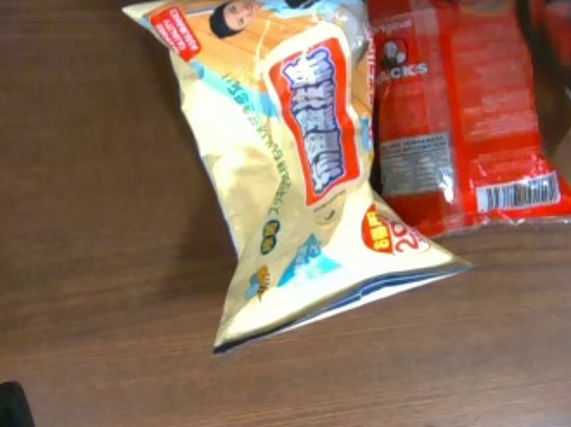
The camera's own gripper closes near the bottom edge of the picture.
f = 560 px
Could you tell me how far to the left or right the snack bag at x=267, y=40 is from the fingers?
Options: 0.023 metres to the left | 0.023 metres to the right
0.023 metres to the left
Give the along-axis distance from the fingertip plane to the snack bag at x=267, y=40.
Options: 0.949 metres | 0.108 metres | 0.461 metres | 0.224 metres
0.224 metres
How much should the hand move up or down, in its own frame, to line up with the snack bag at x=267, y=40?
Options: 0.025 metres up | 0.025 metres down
0.025 metres up
